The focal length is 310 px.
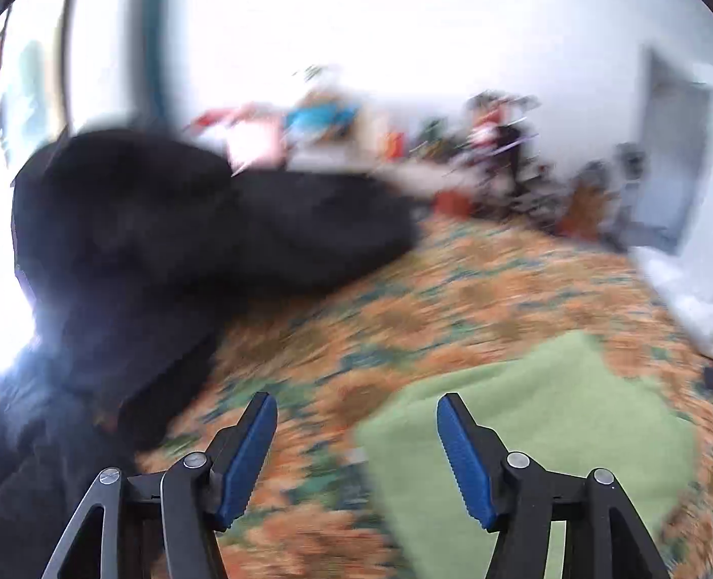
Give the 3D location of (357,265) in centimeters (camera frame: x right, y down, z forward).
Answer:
(0.1, -2.2, 29.1)

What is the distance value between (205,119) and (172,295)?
2.486 meters

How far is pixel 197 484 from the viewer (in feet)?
0.190

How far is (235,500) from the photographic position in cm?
6.1

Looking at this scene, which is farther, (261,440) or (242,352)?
(242,352)

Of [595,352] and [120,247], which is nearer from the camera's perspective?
[120,247]

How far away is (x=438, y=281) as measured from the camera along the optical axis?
328 millimetres

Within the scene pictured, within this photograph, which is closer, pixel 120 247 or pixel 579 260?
pixel 120 247

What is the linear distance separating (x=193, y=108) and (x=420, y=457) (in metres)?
2.893

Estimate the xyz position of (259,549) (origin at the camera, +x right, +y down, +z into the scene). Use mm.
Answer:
(-58, 149, 125)

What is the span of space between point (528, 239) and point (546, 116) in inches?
95.45

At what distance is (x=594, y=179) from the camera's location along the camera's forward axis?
1964 mm

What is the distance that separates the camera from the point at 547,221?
1.868 metres

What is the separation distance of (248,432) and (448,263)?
0.317 m

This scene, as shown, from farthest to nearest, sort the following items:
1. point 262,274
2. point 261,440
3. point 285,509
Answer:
1. point 262,274
2. point 285,509
3. point 261,440

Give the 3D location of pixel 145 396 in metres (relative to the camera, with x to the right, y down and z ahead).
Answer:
(-0.147, 0.070, 0.167)

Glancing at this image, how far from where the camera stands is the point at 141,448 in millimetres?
159

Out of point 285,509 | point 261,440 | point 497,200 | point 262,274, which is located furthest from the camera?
point 497,200

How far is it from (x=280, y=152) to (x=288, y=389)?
81.14 inches

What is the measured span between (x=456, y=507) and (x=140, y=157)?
0.304m

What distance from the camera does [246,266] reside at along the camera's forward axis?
0.213m

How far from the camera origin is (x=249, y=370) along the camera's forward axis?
23.6 centimetres

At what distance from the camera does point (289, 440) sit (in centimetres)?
18.7
